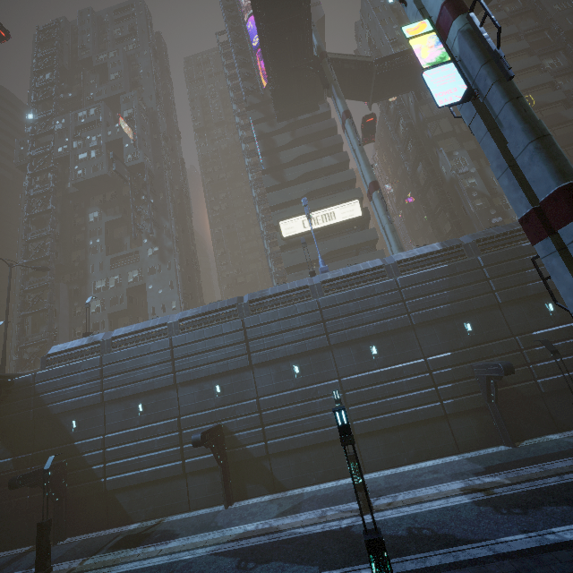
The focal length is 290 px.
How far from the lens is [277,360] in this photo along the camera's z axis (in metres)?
21.2

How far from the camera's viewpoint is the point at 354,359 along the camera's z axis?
66.9 ft

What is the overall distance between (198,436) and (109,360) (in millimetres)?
11177

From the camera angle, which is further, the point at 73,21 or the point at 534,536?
the point at 73,21

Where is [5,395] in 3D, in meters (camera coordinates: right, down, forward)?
(-22.70, 8.80, 23.17)

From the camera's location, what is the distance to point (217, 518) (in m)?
17.0

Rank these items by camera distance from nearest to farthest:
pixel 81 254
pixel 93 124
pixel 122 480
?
pixel 122 480, pixel 81 254, pixel 93 124

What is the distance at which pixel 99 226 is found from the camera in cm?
4475

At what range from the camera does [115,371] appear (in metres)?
22.6

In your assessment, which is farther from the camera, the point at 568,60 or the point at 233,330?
the point at 568,60

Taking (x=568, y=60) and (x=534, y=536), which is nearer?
(x=534, y=536)

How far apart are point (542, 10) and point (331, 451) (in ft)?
204

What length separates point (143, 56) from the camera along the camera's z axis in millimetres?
54406

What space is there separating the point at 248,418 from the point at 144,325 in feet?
38.5

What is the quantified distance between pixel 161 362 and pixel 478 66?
2476 centimetres

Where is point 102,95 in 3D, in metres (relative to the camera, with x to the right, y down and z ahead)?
(-32.65, -33.92, 50.84)

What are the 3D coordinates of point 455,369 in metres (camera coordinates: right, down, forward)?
(11.25, 5.52, 19.09)

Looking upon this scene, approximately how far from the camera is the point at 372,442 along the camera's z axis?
1880 cm

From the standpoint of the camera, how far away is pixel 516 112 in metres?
9.62

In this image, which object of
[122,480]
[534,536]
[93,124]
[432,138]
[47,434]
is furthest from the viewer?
[93,124]

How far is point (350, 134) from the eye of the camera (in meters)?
29.1

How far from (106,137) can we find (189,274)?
2537cm

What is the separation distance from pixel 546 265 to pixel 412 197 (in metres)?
41.8
